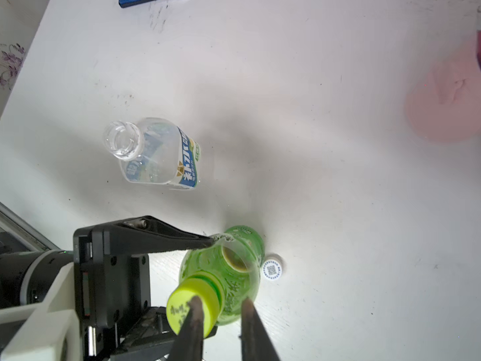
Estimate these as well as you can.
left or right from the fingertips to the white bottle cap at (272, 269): right
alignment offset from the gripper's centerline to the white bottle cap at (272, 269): 0.079 meters right, then 0.163 meters down
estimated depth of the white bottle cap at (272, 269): 0.329 meters
